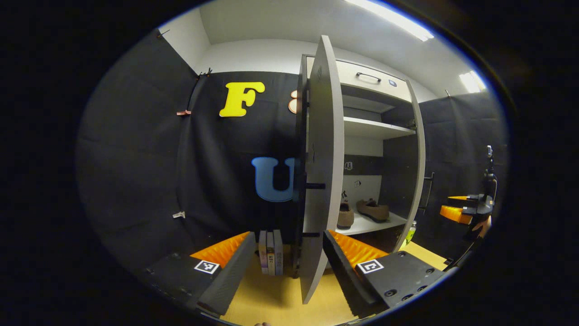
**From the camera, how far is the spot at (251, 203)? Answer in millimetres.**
939

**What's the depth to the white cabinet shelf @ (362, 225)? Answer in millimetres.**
505

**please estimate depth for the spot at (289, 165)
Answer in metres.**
0.973

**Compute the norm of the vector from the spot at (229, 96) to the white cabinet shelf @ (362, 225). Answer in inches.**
46.8

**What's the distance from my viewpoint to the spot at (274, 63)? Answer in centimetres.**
95.8

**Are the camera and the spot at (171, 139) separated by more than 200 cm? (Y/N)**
N

